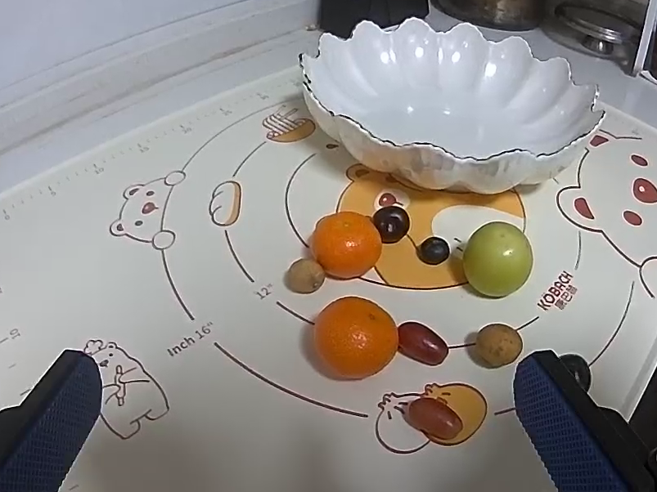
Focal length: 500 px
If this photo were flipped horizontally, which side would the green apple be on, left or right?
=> left
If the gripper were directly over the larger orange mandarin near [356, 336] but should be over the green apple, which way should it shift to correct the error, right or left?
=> right
